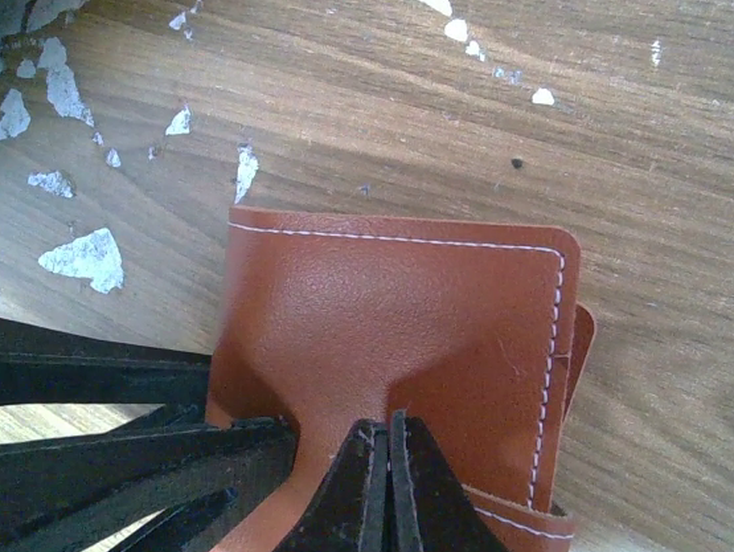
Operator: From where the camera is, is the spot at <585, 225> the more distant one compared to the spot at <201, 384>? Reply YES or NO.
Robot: NO
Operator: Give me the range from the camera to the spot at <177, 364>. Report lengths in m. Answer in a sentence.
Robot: Its depth is about 0.115 metres.
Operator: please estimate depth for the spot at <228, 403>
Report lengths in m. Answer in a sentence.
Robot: I'd estimate 0.116 metres.
